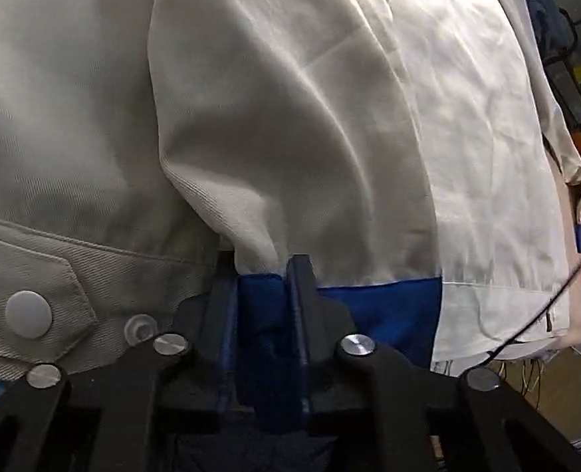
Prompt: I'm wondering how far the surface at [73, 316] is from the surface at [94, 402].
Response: Roughly 0.060 meters

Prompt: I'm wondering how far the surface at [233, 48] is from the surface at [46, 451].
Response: Roughly 0.126 meters

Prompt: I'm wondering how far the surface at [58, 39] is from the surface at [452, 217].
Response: Roughly 0.241 meters

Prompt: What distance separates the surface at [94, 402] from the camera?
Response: Roughly 0.063 meters

